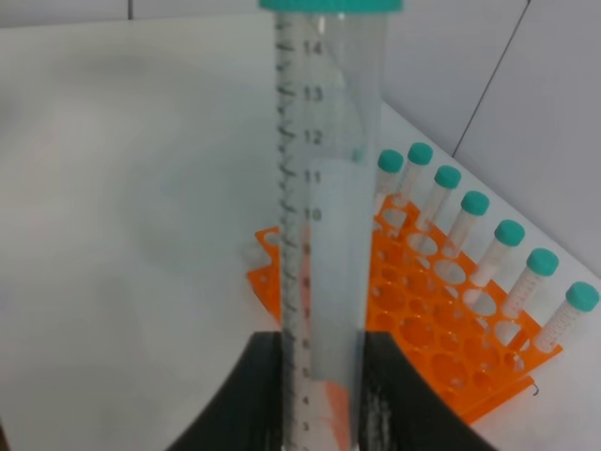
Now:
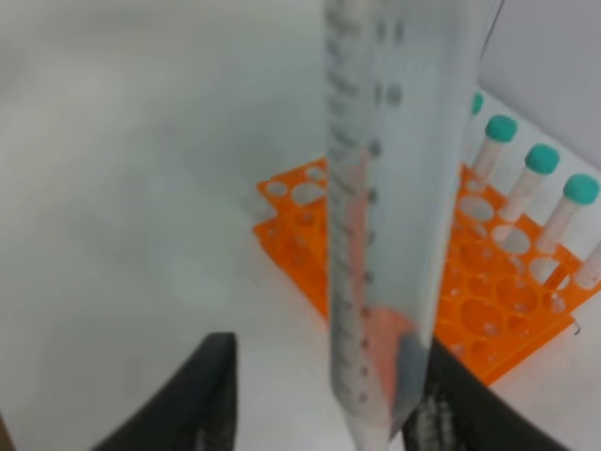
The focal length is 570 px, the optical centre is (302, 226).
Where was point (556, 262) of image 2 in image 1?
[518, 326]
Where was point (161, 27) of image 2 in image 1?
[173, 86]
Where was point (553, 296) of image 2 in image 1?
[515, 357]
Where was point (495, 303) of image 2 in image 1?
[462, 359]
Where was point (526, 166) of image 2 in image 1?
[495, 238]
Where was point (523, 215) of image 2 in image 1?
[491, 282]
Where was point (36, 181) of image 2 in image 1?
[51, 216]
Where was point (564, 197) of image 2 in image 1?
[527, 268]
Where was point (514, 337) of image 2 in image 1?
[477, 391]
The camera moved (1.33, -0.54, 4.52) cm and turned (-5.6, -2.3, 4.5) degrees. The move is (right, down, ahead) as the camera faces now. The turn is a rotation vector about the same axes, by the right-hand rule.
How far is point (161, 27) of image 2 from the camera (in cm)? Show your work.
In image 1: (173, 86)
Lens distortion: small
Without the rotation = (173, 86) rotated by (5.6, 2.3, -4.5) degrees = (181, 37)
Shift in x = 181 - 161 = 20 px
Pixels from centre = 181 - 302 = -121 px
Depth = (focal length · move right - pixels from centre · move ahead) / shift = (570 · 1.33 - (-121) · 4.52) / 20 = (758.1 - (-546.92)) / 20 = 1305.02 / 20 = 65.3 cm
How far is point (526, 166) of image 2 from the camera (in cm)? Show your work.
In image 1: (495, 238)
Lens distortion: small
Without the rotation = (495, 238) rotated by (5.6, 2.3, -4.5) degrees = (520, 166)
Shift in x = 520 - 526 = -6 px, too small to triangulate
Depth ≈ 40.7 cm
